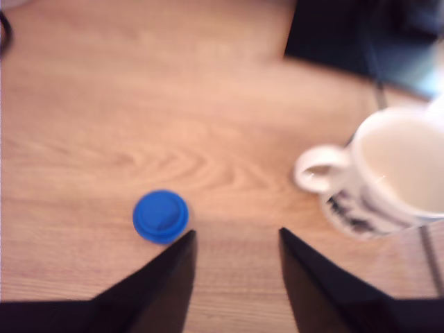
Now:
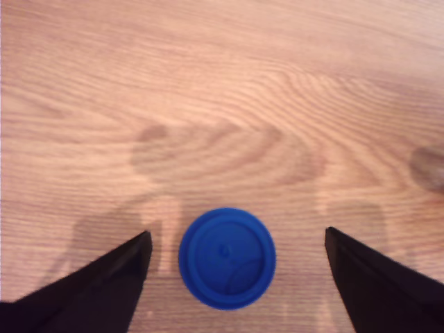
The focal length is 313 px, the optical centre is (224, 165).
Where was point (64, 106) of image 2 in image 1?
[72, 161]
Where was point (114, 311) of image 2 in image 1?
on the gripper
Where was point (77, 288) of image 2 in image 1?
on the gripper
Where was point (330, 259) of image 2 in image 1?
on the gripper
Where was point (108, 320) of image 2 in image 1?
on the gripper
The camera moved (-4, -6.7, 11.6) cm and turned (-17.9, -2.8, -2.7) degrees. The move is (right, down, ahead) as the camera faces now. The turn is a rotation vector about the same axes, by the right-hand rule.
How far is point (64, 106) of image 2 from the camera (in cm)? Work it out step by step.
In image 1: (72, 161)
Lens distortion: small
Corrected for the turn = (72, 161) rotated by (17.9, 2.8, 2.7) degrees = (85, 53)
Parallax in y = 53 - 106 = -53 px
Pixels from centre = 53 - 165 = -112 px
Depth = (focal length * move down - pixels from centre * move ahead) / parallax = (313 * (-6.7) - (-112) * 11.6) / (-53) = (-2097.1 - (-1299.2)) / (-53) = -797.9 / (-53) = 15.1 cm
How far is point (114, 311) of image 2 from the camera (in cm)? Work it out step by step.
In image 1: it moves with the camera, so can't triangulate
Depth ≈ 10.0 cm
